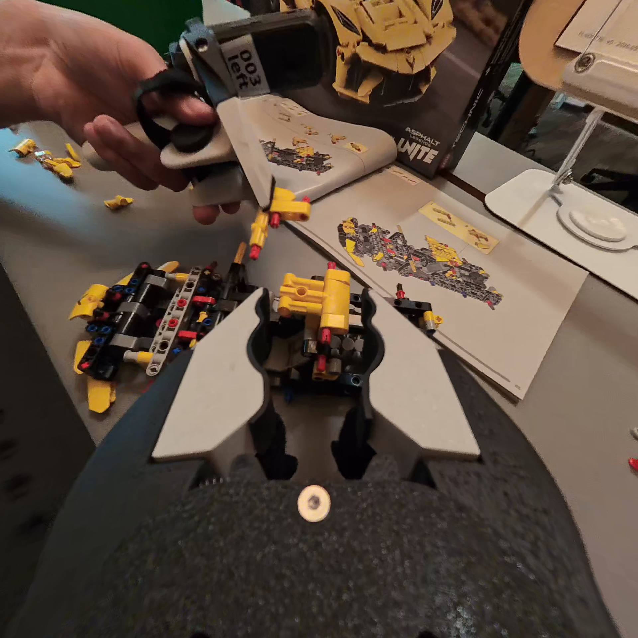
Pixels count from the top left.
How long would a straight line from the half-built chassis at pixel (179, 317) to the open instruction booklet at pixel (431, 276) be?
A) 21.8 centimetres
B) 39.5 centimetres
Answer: A
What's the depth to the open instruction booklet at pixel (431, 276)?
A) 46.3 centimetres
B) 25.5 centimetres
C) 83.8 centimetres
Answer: B
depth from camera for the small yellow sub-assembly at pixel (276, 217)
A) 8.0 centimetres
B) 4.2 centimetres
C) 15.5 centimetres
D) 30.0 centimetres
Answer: C
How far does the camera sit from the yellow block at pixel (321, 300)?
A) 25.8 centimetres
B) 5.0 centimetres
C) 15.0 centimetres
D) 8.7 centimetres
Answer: C
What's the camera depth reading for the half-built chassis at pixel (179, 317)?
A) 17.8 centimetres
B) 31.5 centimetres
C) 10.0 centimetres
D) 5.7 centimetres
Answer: A
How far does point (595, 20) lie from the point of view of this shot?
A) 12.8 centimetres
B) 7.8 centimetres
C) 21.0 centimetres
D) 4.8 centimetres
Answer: C
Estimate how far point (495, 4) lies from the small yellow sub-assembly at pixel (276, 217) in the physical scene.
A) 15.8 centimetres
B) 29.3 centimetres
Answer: B
